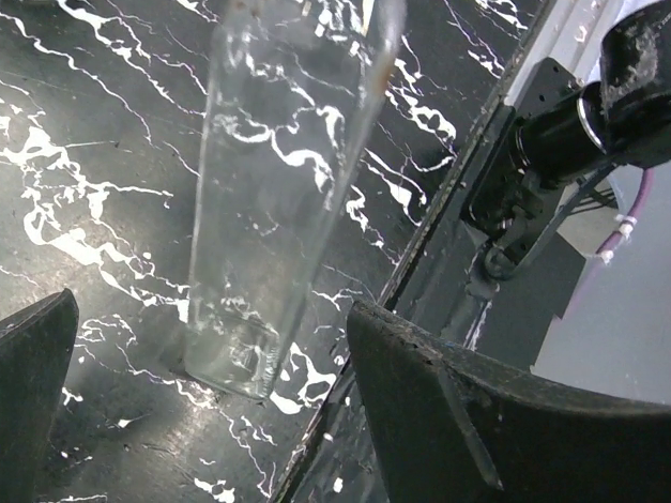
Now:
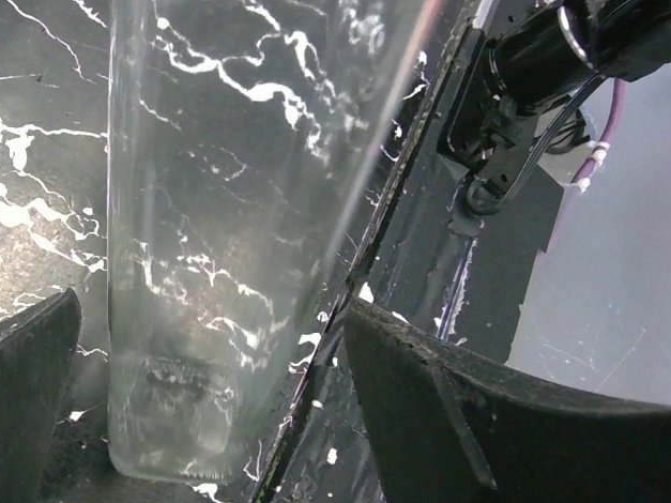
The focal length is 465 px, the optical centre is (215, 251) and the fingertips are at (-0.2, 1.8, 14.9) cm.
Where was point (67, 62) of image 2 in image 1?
[140, 131]
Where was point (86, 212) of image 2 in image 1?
[145, 256]
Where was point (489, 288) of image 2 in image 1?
[501, 348]
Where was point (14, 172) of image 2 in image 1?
[91, 220]
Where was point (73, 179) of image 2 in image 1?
[137, 228]
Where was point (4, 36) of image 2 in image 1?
[93, 110]
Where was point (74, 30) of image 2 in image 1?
[148, 105]
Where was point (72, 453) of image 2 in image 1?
[117, 453]
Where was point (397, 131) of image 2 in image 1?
[422, 198]
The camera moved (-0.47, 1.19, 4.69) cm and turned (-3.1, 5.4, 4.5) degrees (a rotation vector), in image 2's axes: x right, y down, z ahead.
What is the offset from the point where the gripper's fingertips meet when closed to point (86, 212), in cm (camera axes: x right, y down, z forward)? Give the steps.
In image 1: (145, 256)
Lens distortion: small
Without the rotation = (145, 256) rotated by (3.1, -5.4, -4.5) degrees = (99, 238)
Disparity in y = 238 - 212 = 26 px
Pixels from centre = 238 - 251 = -13 px
Depth = (focal length * move down - pixels from centre * move ahead) / disparity = (465 * 1.19 - (-13) * 4.69) / 26 = (553.35 - (-60.97)) / 26 = 614.32 / 26 = 23.6 cm
Right of the camera = (x - centre x) * depth / focal length = (86 - 215) * 23.6 / 465 = -6.5 cm
Down from the camera = (y - centre y) * depth / focal length = (212 - 251) * 23.6 / 465 = -2.0 cm
From the fingertips = (right, down, depth) - fingertips = (-6.5, -2.0, 23.6) - (-0.2, 1.8, 14.9) = (-6.3, -3.8, 8.7) cm
Would closing now pinch that exact spot? no
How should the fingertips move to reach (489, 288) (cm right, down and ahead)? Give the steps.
In image 1: (501, 348)
Lens distortion: small
Without the rotation = (501, 348) rotated by (3.1, -5.4, -4.5) degrees = (447, 298)
Disparity in x = 447 - 489 = -42 px
Pixels from centre = 447 - 215 = 232 px
Depth = (focal length * move right - pixels from centre * move ahead) / disparity = (465 * (-0.47) - 232 * 4.69) / (-42) = (-218.55 - 1088.08) / (-42) = -1306.63 / (-42) = 31.1 cm
Right of the camera ≈ 18.5 cm
Down from the camera ≈ 2.5 cm
From the fingertips = (right, down, depth) - fingertips = (18.5, 2.5, 31.1) - (-0.2, 1.8, 14.9) = (18.7, 0.7, 16.2) cm
Would closing now pinch that exact spot? no
